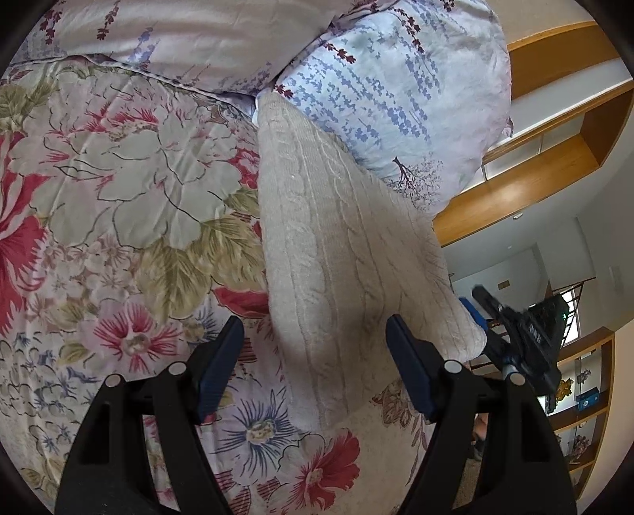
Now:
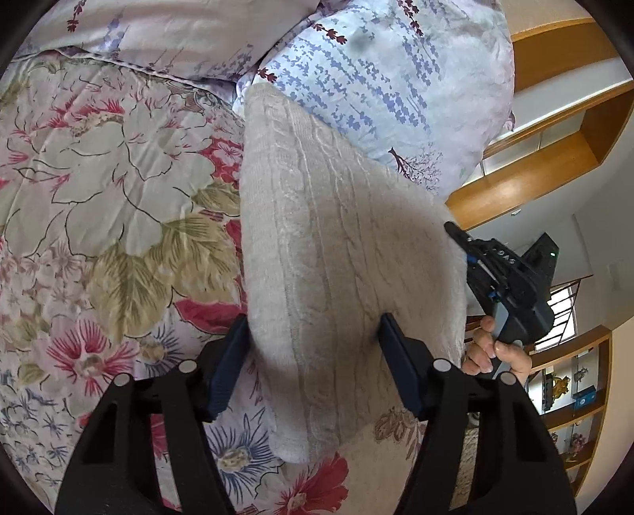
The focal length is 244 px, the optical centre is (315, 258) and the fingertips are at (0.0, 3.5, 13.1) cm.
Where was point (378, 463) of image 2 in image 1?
[386, 446]
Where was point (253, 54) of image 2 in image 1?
[271, 71]
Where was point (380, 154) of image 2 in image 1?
[385, 163]
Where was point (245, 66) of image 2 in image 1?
[264, 82]
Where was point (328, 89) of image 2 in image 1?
[339, 105]
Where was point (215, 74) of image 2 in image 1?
[237, 88]
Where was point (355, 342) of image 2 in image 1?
[357, 317]
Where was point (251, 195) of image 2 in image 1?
[265, 199]
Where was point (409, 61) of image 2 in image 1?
[411, 78]
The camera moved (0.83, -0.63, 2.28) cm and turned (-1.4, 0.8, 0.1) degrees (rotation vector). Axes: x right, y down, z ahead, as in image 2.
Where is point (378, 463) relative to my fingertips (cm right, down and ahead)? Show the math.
Same point in image 1: (386, 446)
Lens distortion: too large to triangulate
Depth by eye ≈ 13.9 cm
Right of the camera ≈ 5.1 cm
Down from the camera ≈ 16.4 cm
Offset = (right, down, depth) - fingertips = (5.1, 16.4, 13.9) - (0.0, 3.5, 13.1) = (5.1, 12.9, 0.8) cm
If I closed now, would that point be between the fingertips? no
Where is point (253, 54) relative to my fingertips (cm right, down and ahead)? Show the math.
Same point in image 1: (271, 71)
Lens distortion: too large to triangulate
Depth by eye ≈ 14.2 cm
Right of the camera ≈ -5.1 cm
Down from the camera ≈ -16.7 cm
Offset = (right, down, depth) - fingertips = (-5.1, -16.7, 14.2) - (0.0, 3.5, 13.1) = (-5.1, -20.2, 1.1) cm
If I closed now, would that point be between the fingertips? no
